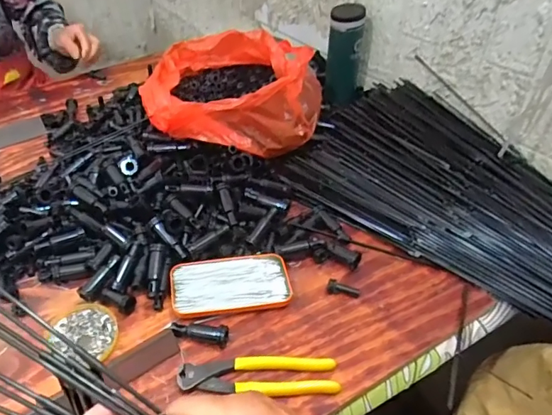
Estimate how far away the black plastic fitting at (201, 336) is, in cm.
52.6
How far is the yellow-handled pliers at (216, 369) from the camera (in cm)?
48.8
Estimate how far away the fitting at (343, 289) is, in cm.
57.4
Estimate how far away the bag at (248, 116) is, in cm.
77.4
